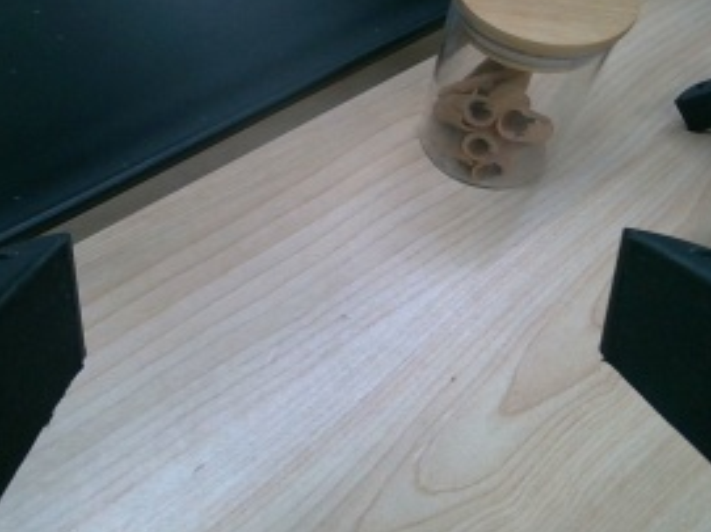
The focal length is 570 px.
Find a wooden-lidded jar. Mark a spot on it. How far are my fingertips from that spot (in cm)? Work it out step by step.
Where the fingertips would meet: pixel (329, 258), depth ≈ 11.4 cm
Wooden-lidded jar: pixel (544, 3), depth ≈ 19.6 cm
Ahead = object depth − fingertip depth = 19.6 − 11.4 = 8.2 cm
Right of the fingertips ≈ 8.1 cm
Down from the fingertips ≈ -8.3 cm
Straight-line distance = √(ahead² + right² + down²) = √(8.2² + 8.1² + (-8.3)²) = 14.2 cm
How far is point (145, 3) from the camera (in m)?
0.32
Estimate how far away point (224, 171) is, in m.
0.26
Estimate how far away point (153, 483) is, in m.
0.18
